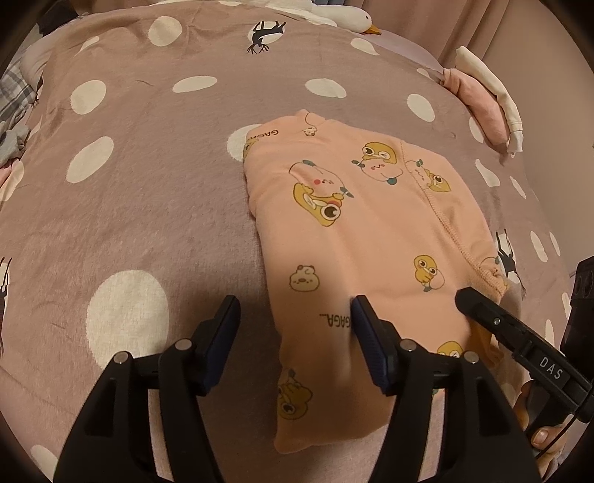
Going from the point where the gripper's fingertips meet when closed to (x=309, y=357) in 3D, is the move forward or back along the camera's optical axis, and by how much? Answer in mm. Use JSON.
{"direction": "back", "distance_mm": 37}

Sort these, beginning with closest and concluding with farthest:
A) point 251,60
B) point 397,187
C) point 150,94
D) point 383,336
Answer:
point 383,336, point 397,187, point 150,94, point 251,60

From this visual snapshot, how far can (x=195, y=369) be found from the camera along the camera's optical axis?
65mm

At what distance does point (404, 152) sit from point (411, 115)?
22.4cm

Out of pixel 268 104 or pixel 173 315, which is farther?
pixel 268 104

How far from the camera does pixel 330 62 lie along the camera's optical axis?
0.304 meters

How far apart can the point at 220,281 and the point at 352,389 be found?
0.307ft

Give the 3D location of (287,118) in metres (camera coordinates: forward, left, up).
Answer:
(0.180, 0.009, 0.110)

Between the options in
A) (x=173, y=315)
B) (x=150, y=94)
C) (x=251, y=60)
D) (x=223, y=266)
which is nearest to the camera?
(x=173, y=315)

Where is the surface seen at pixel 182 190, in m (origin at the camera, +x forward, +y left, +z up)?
(0.156, 0.088, 0.041)

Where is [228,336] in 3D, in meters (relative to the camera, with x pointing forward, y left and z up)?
(0.091, 0.030, -0.041)

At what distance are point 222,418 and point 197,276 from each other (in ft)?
0.272

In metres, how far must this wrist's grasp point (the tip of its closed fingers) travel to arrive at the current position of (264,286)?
0.021

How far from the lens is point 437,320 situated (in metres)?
0.122

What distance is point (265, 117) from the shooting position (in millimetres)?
225

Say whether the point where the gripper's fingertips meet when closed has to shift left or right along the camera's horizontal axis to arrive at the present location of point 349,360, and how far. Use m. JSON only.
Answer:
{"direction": "right", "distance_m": 0.025}

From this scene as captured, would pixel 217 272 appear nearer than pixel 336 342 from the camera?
No

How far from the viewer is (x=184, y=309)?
4.51 inches

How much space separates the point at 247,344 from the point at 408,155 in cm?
20.1

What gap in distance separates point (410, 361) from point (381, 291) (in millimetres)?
61

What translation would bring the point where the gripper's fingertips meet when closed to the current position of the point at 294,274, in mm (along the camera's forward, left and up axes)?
(-18, 1, 19)

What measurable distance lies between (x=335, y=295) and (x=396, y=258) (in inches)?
2.01

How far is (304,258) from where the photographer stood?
0.378ft

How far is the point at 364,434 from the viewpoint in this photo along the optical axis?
0.081 meters

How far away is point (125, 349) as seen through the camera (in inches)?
3.68

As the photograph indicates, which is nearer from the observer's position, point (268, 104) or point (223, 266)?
point (223, 266)

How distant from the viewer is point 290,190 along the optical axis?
5.28 inches
